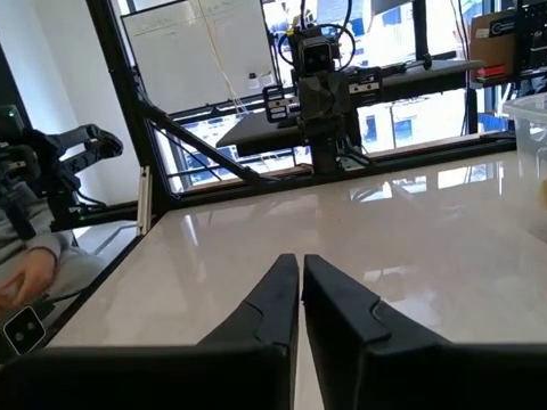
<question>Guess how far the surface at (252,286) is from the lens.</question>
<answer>444 millimeters</answer>
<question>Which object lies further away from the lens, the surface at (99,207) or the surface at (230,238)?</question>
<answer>the surface at (99,207)</answer>
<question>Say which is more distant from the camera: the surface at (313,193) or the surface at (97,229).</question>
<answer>the surface at (97,229)</answer>
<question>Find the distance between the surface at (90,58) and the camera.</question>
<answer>2861 millimeters</answer>
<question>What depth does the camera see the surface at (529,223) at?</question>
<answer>454 millimeters</answer>
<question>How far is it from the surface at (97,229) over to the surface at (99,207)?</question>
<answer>50 millimeters</answer>
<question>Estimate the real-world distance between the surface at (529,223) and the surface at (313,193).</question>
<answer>353 millimeters</answer>
